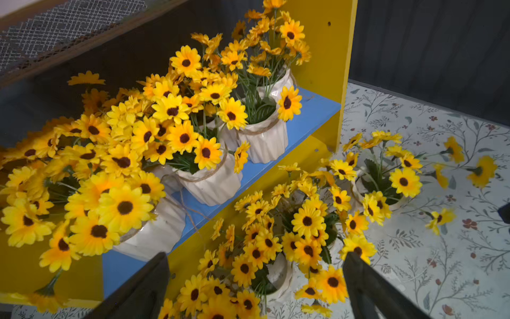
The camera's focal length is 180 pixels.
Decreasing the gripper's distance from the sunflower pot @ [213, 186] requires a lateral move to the left.
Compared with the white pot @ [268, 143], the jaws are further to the left in the image.
